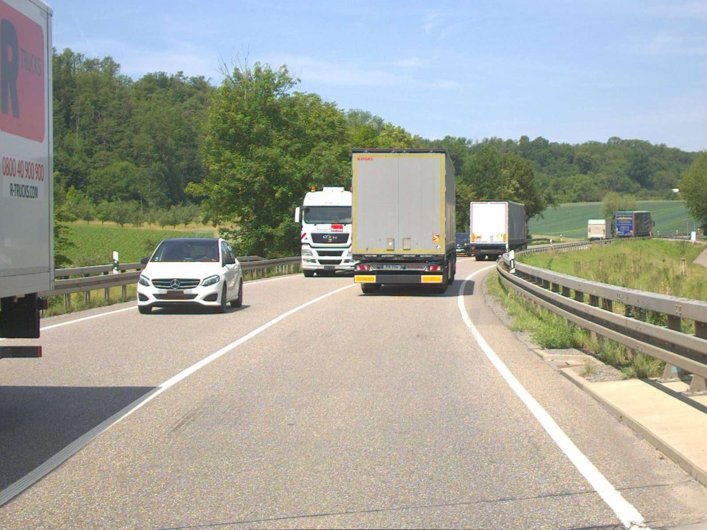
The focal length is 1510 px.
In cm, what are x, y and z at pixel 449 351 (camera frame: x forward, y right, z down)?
(2094, 133, 119)

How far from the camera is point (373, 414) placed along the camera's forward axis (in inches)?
529

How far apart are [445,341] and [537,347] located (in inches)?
63.7

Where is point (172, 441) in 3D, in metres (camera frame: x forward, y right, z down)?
(11.65, -1.39, 1.35)

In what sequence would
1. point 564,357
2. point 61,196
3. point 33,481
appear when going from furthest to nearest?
point 564,357
point 61,196
point 33,481

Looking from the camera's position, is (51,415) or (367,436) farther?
(51,415)

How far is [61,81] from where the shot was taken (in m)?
13.4

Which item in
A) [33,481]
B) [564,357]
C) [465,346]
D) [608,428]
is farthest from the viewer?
[465,346]

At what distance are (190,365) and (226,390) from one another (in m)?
3.09

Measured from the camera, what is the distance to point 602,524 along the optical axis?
27.3ft

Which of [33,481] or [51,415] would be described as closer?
[33,481]

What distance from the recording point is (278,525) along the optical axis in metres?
8.32

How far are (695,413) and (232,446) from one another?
3916 millimetres

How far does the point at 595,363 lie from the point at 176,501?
10.8 m

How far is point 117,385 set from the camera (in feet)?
51.8

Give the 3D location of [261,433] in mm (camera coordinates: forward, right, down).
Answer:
(12153, -739, 1348)

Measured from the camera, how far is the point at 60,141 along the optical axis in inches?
525

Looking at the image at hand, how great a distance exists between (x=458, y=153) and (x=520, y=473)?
29714 mm

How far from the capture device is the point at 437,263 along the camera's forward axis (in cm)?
3998

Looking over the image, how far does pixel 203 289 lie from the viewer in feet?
103

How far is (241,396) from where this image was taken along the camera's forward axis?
1474 centimetres

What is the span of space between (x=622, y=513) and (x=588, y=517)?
0.21m

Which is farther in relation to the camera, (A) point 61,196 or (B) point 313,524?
(A) point 61,196
